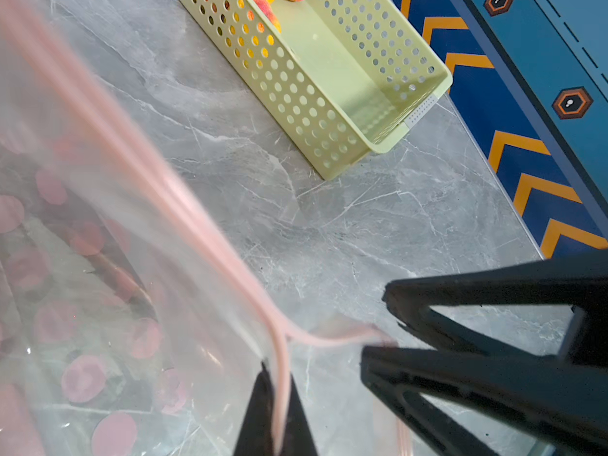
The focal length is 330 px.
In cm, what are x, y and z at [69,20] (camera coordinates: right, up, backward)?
(-22.3, 18.4, -28.0)

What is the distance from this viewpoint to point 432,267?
413mm

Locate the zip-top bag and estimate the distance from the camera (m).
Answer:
(48, 301), 0.215 m

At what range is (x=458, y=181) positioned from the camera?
498 millimetres

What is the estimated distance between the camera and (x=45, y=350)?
0.208m

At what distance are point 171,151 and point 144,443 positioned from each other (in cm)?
21.3

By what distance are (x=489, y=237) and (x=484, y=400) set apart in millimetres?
452

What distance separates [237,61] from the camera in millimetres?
346

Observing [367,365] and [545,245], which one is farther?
[545,245]

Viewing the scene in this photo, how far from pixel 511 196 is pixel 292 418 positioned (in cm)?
66.8

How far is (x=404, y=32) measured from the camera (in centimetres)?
41.3

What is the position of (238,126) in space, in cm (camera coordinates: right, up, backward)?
(-7.1, 10.2, -33.8)

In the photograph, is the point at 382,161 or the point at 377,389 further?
the point at 382,161

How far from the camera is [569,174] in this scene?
1.815 ft

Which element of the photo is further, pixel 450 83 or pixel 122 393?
pixel 450 83

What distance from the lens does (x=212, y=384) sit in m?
0.256

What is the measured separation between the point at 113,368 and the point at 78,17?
11.78 inches

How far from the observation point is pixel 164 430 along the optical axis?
0.229m
